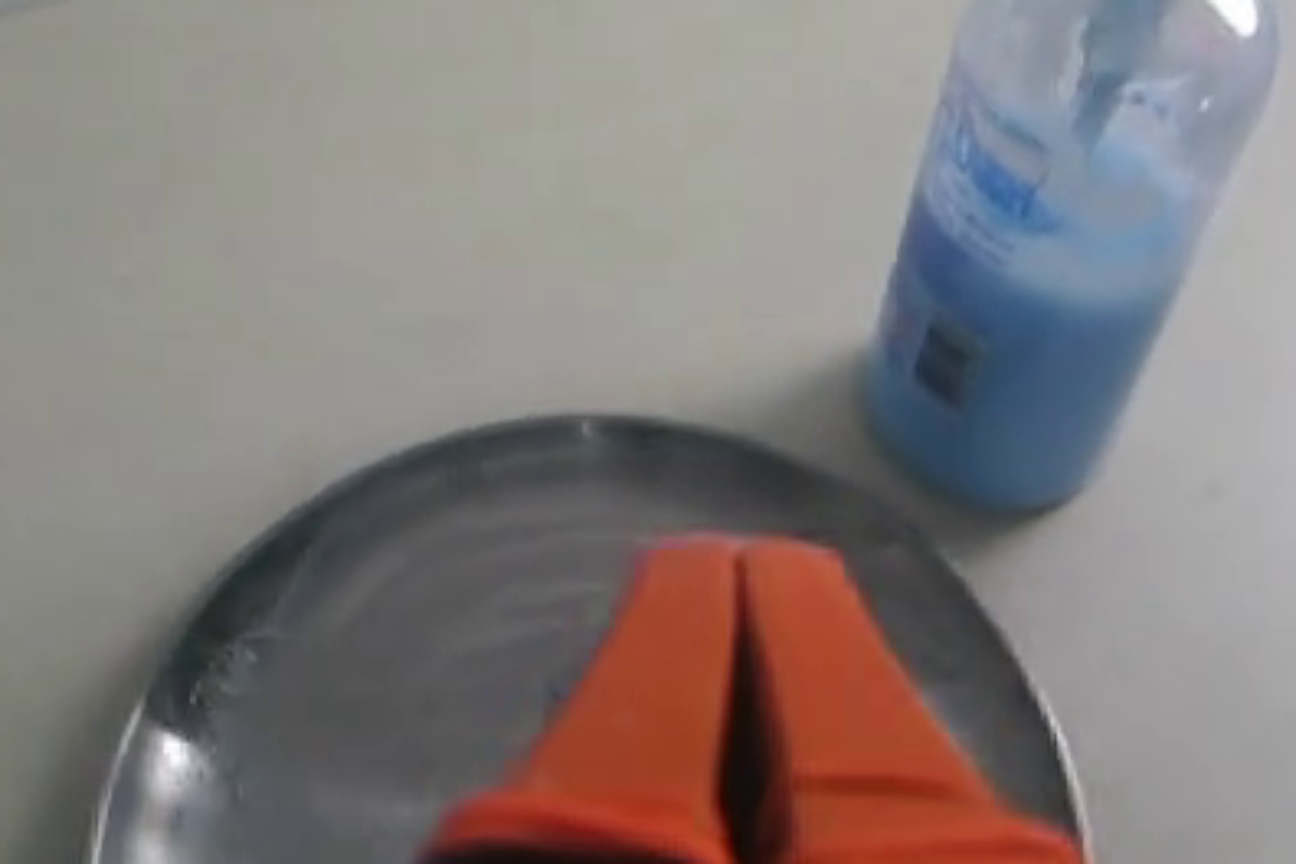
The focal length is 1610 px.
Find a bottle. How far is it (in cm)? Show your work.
Location: (1114, 54)
Opposite edges: (964, 22), (1241, 141)
Size in pixels = sqrt((1241 - 964)^2 + (141 - 22)^2) = 301 px
Physical size: about 8.0 cm
Depth = focal length * physical size / size in pixels = 1610 * 8.0 / 301 = 42.8 cm
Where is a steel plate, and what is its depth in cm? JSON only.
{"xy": [381, 656], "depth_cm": 46.0}
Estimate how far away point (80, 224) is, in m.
0.569
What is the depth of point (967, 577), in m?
0.508
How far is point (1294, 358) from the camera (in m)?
0.590
